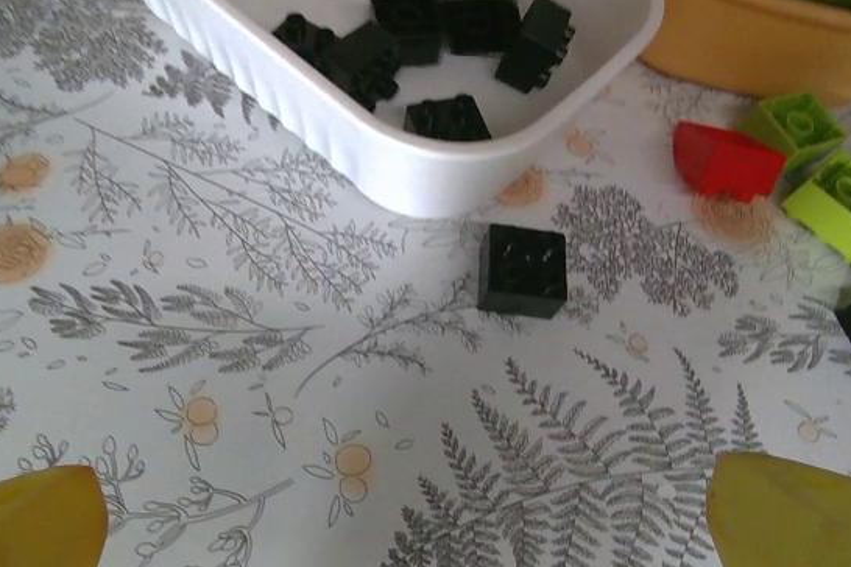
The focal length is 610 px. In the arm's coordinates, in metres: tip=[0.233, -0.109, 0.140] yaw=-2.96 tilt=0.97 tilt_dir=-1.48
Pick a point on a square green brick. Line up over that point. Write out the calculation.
Square green brick: at (790, 123)
Where the gripper would land: (355, 554)
Offset right in the image ≈ 0.200 m
Offset up in the image ≈ 0.184 m
Image right, in the arm's axes = (cos(yaw), sin(yaw)) = (cos(-2.96), sin(-2.96)) = (-0.984, -0.181)
Image up, in the arm's axes = (-sin(yaw), cos(yaw)) = (0.181, -0.984)
Move = offset right × image right + offset up × image up = 0.200 × (-0.984, -0.181) + 0.184 × (0.181, -0.984) = (-0.163, -0.217) m
Goal = tip + move = (0.233, -0.109) + (-0.163, -0.217) = (0.070, -0.326) m
Length of the move = √((-0.163)² + (-0.217)²) = 0.271 m
Lined up to begin with (within 0.02 m)? 0.271 ≥ 0.02, so no
